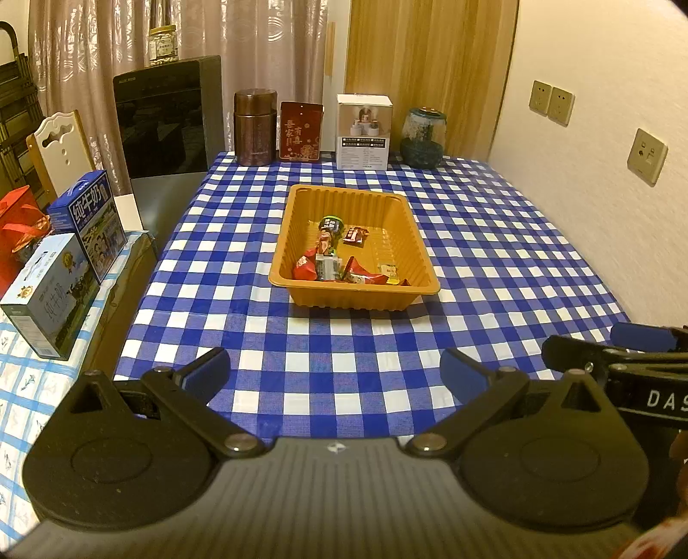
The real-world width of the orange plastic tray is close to 8.5 in.
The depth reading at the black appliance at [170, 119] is 32.9 in.
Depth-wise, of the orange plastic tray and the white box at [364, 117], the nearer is the orange plastic tray.
